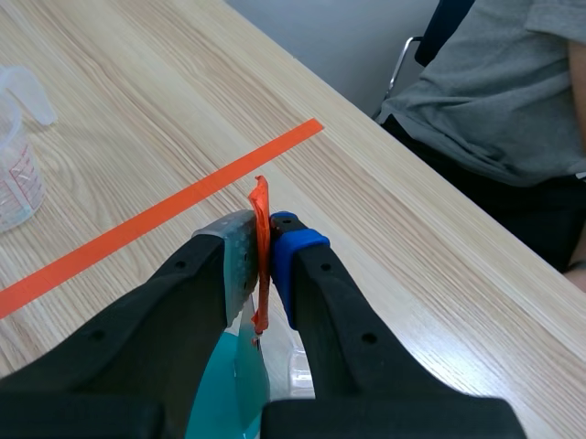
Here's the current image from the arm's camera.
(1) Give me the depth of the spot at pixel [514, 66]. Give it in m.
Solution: Its depth is about 0.502 metres.
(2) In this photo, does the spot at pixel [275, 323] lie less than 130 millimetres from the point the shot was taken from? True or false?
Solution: false
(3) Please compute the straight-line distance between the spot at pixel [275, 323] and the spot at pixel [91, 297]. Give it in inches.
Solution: Roughly 5.6 inches.
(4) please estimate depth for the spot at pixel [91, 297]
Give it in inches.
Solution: Around 10.7 inches.
